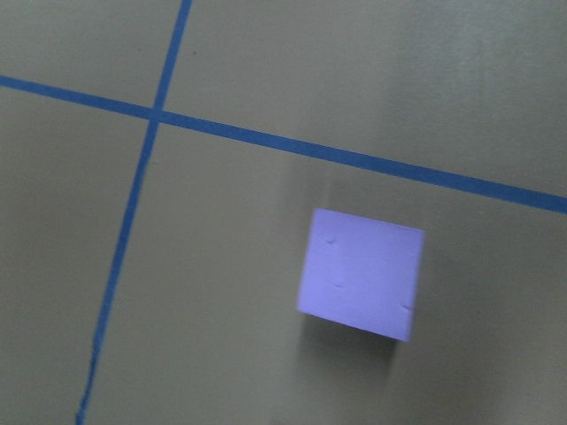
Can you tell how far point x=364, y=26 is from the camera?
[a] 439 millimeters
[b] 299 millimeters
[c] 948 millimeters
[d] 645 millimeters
[b] 299 millimeters
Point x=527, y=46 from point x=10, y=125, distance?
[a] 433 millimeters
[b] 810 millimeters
[a] 433 millimeters
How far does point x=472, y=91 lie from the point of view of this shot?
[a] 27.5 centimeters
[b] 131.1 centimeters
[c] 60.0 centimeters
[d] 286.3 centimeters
[a] 27.5 centimeters
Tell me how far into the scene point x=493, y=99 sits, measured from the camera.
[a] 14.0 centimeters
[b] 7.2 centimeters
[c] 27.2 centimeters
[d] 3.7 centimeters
[c] 27.2 centimeters
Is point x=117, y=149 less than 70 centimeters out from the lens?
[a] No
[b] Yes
[b] Yes
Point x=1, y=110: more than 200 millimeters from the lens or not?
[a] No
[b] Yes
[b] Yes
